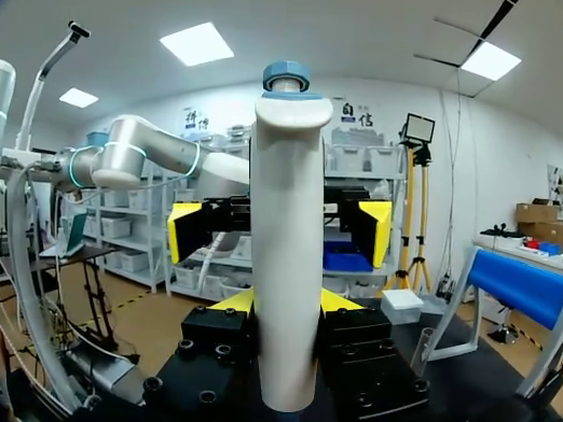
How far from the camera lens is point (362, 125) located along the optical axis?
2300mm

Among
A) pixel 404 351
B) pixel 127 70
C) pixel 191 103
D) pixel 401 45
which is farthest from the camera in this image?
pixel 191 103

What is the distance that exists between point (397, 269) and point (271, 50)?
2.463 meters

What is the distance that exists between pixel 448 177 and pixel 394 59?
1468 mm

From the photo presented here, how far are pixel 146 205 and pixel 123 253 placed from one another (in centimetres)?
86.2

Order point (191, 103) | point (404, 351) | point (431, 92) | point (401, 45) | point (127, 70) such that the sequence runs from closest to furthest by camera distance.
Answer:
point (404, 351) < point (401, 45) < point (127, 70) < point (431, 92) < point (191, 103)

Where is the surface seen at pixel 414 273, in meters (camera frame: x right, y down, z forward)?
(1.402, 0.677, 2.047)

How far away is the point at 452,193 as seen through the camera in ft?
6.930

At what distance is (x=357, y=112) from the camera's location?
2.308 metres

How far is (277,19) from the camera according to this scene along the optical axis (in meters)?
1.426

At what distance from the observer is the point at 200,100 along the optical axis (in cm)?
268.1

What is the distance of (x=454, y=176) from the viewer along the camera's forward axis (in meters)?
2.108

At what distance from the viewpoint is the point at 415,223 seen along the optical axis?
2169 millimetres

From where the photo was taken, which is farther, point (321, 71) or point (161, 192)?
point (161, 192)

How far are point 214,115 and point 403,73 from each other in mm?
2391

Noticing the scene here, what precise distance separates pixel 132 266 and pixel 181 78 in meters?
2.495

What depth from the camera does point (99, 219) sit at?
2.482m

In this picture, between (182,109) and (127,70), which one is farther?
(182,109)

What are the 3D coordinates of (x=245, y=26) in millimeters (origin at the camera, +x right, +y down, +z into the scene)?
(-337, -1633, 1506)

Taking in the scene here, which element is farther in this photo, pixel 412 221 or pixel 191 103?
pixel 191 103

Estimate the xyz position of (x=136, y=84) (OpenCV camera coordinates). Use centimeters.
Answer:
(-201.4, -172.1, 229.7)

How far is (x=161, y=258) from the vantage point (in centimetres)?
247.3

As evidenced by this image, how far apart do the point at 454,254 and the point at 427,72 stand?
85.44 inches
